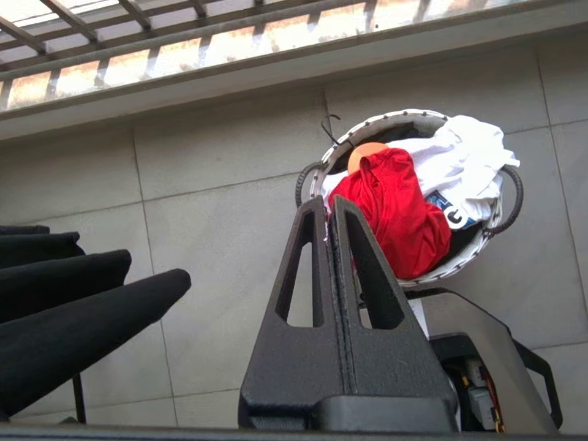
The photo places the point at <476, 416> at a depth of 984 millimetres.
The straight-line distance between the point at <255, 212> and the point at <532, 81> is 895 millimetres.
The point at <455, 204> appears at a camera distance of 810 millimetres.
The range from the camera to the point at <444, 138> is 812 millimetres.
